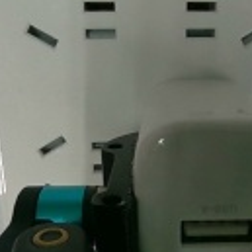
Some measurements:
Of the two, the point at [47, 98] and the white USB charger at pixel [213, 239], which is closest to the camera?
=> the white USB charger at pixel [213, 239]
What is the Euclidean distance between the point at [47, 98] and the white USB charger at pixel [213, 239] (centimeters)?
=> about 6 cm
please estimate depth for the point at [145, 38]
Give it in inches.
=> about 4 in
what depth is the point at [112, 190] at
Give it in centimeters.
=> about 8 cm
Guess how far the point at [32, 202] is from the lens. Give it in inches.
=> about 4 in
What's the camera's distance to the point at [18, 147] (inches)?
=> about 5 in
